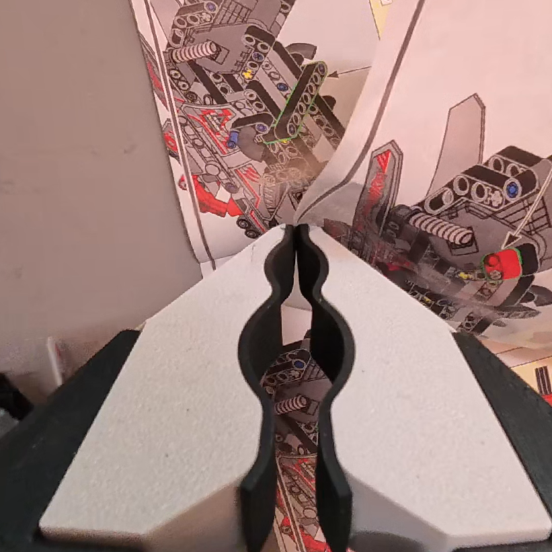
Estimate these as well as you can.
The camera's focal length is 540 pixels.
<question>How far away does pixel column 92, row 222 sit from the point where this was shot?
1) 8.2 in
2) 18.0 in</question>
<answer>1) 8.2 in</answer>
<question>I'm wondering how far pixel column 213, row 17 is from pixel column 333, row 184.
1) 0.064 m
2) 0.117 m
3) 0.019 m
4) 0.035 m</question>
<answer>2) 0.117 m</answer>
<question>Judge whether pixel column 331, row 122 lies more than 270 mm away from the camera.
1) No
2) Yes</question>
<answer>1) No</answer>
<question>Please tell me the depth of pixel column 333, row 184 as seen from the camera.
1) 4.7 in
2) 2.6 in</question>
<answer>1) 4.7 in</answer>
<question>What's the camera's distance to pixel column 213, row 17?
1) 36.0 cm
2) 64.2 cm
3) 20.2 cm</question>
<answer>3) 20.2 cm</answer>
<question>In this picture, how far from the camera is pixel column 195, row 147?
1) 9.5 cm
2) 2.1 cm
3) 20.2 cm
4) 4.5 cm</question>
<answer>3) 20.2 cm</answer>
